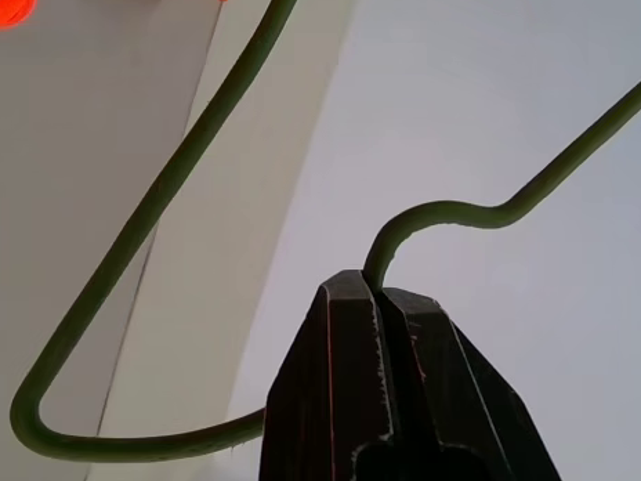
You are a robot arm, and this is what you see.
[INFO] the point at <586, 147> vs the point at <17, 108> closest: the point at <586, 147>
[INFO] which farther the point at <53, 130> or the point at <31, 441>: the point at <53, 130>
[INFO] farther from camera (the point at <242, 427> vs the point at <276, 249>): the point at <276, 249>
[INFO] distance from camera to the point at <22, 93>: 207 mm
